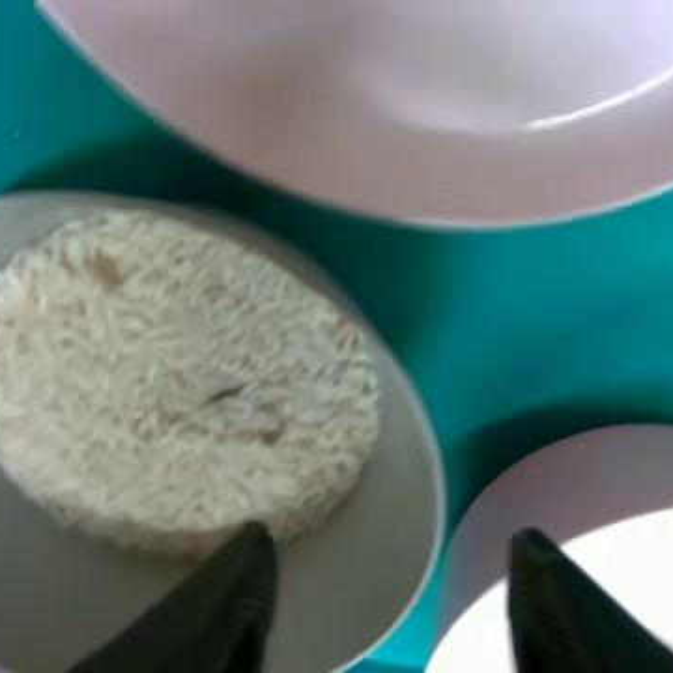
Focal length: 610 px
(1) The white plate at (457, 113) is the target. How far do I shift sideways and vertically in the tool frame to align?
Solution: 1.3 centimeters right, 5.9 centimeters up
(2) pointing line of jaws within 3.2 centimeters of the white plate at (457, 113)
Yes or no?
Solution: no
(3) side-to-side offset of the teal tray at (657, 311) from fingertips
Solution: 6.6 centimeters right
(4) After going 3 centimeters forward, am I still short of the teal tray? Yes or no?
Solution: yes
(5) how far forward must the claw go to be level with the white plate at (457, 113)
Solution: 6.1 centimeters
